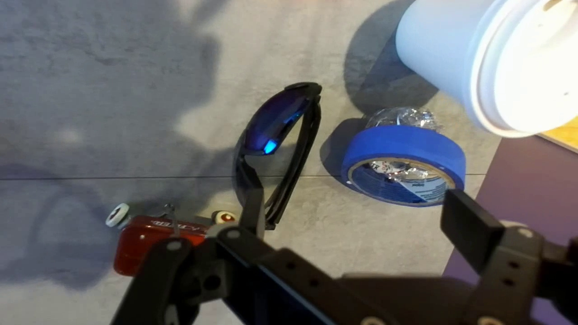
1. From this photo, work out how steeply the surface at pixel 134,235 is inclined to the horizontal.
19°
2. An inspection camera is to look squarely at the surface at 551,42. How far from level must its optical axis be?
83°
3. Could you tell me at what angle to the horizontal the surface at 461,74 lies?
78°
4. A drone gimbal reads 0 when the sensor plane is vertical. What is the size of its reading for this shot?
60°
